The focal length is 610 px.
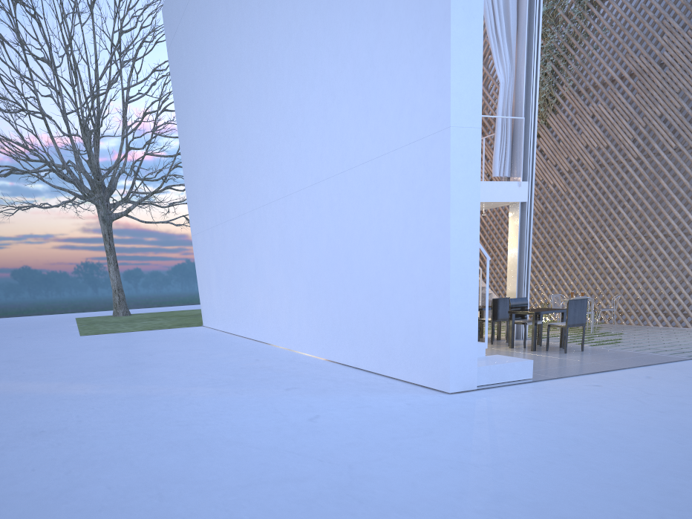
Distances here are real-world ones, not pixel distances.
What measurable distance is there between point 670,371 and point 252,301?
4.78 meters

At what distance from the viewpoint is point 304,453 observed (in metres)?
2.48

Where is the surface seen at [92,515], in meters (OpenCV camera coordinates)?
(-0.84, 0.79, 1.86)

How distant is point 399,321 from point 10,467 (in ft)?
8.13

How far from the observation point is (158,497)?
2.01 meters

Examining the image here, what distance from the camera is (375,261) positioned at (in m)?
4.47

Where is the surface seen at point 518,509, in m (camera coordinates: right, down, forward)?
(0.53, 0.72, 1.72)

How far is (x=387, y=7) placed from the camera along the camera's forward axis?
4.25m

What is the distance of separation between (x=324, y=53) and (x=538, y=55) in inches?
82.4

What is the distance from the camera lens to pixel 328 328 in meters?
5.34

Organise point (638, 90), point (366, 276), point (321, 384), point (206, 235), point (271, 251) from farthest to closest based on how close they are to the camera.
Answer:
1. point (206, 235)
2. point (638, 90)
3. point (271, 251)
4. point (366, 276)
5. point (321, 384)

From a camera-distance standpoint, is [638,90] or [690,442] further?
[638,90]

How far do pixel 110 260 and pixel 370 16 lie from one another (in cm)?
1275

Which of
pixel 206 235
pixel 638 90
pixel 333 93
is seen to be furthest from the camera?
pixel 206 235

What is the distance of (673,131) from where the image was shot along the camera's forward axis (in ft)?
22.6

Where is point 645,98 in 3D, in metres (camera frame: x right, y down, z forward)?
(3.01, -1.51, 7.13)

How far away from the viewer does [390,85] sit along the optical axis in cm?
422

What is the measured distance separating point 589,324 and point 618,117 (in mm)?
2099

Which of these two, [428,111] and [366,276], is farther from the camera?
[366,276]

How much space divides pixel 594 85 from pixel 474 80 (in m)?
4.69

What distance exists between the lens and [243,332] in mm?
8087

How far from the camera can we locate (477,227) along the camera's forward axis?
3.68 meters

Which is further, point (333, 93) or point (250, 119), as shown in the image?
point (250, 119)
